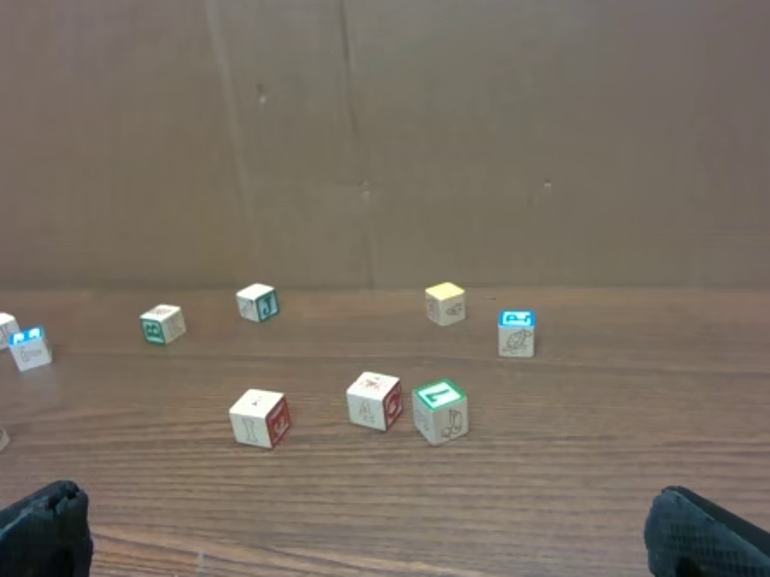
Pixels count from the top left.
To end up at the green-faced cube seen at (441, 419), should the pale cube seen at (260, 410) be nudged left or right? right
If the pale cube seen at (260, 410) were picked up and set down at the butterfly cube seen at (376, 388), which way would it have moved across the image: left or right? right
For grasp planning: is the width of the butterfly cube seen at (376, 388) less than 16 millimetres? True or false? False.
Is the green-faced cube seen at (441, 419) too broad to fit between fingers with a 60 millimetres opening? True or false? False.
Based on the image, is the pale cube seen at (260, 410) less than 20 millimetres across? True or false? False.
